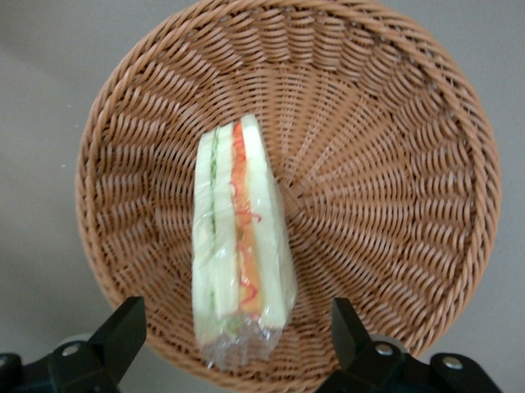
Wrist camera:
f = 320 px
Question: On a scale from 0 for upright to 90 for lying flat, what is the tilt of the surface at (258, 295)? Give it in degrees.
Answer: approximately 54°

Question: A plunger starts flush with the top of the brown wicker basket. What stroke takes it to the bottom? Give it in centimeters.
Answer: approximately 4.5 centimetres

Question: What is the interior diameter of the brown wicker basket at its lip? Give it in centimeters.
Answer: approximately 27.1 centimetres

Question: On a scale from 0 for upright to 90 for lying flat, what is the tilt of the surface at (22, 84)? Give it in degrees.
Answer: approximately 90°

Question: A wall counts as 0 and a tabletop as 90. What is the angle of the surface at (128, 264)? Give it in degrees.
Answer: approximately 32°

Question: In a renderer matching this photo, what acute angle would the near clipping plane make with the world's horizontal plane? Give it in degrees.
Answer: approximately 11°

